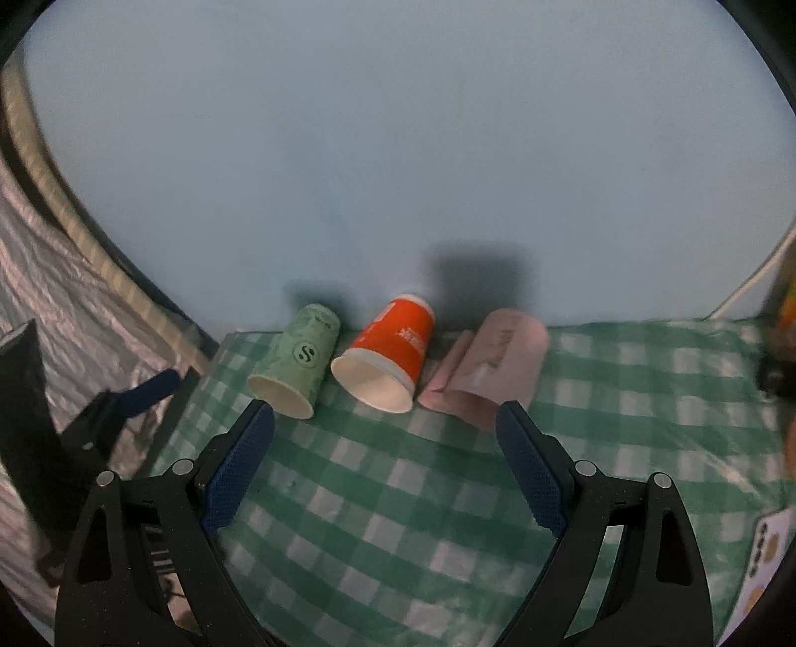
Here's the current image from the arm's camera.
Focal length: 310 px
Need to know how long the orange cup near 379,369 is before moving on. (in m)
About 0.114 metres

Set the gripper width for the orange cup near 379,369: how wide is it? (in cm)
About 6.6 centimetres

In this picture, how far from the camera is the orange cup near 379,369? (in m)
About 0.255 metres

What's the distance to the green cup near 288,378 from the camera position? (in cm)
About 30.5 centimetres

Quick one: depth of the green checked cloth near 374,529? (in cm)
About 23.1 centimetres

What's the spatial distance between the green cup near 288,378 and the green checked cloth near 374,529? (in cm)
About 17.3 centimetres

